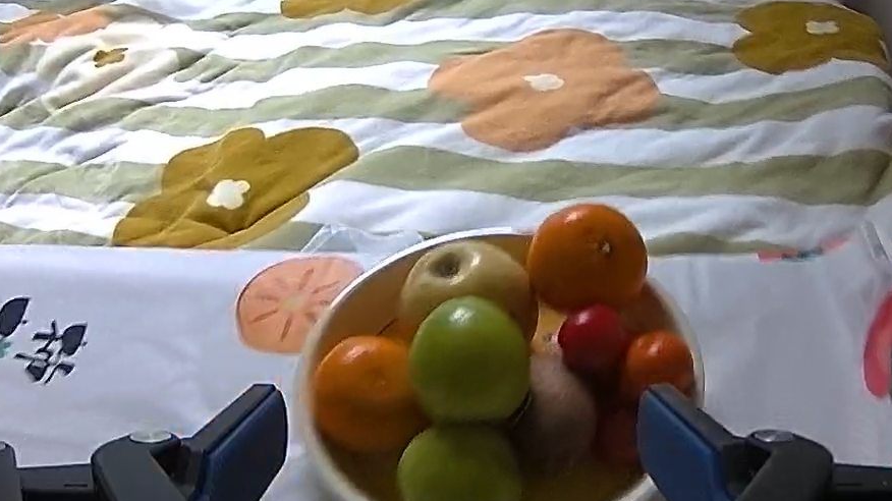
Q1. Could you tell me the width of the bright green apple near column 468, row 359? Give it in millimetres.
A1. About 52 millimetres.

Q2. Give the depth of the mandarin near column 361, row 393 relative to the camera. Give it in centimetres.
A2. About 34 centimetres.

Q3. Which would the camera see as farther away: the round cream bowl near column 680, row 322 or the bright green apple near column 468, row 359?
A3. The round cream bowl.

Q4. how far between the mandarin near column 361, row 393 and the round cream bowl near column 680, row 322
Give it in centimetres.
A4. About 16 centimetres.

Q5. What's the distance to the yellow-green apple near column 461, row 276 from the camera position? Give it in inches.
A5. About 15 inches.

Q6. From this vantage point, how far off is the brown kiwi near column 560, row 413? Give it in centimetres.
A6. About 33 centimetres.

